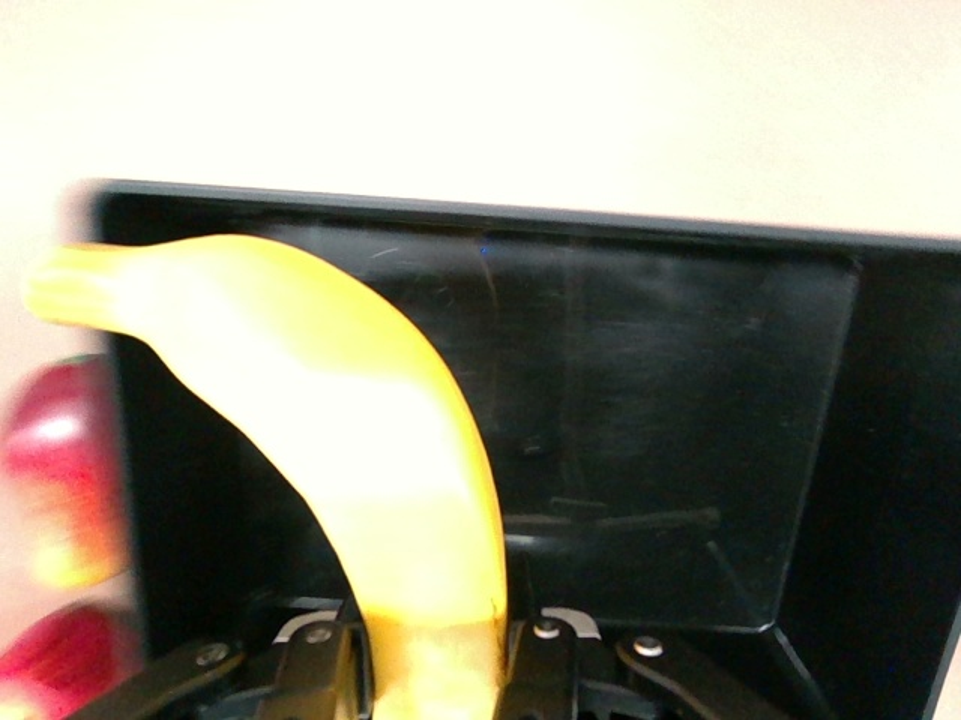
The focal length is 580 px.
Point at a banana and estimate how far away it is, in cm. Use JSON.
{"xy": [361, 435], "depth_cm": 9.5}
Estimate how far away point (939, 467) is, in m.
0.235
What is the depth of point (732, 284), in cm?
27.9
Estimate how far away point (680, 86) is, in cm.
25.5
